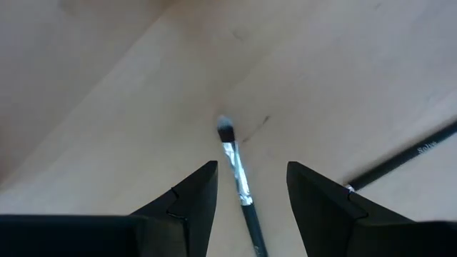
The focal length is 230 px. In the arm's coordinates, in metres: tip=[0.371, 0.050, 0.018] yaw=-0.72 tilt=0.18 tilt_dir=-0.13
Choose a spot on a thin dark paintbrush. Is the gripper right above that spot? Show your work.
Thin dark paintbrush: at (237, 175)
Going straight down, the gripper lands at: (242, 154)
Gap right in the image ≈ -0.003 m
Gap up in the image ≈ -0.013 m
Image right, in the arm's axes = (cos(yaw), sin(yaw)) = (cos(-0.72), sin(-0.72)) = (0.752, -0.659)
Image up, in the arm's axes = (-sin(yaw), cos(yaw)) = (0.659, 0.752)
Move = gap right · image right + gap up · image up = -0.003 · (0.752, -0.659) + (-0.013) · (0.659, 0.752) = (-0.011, -0.008) m
New position = tip + move = (0.371, 0.050) + (-0.011, -0.008) = (0.360, 0.042) m
Length of the move = √((-0.011)² + (-0.008)²) = 0.014 m
Lined up (within 0.02 m)? 0.014 < 0.02, so yes
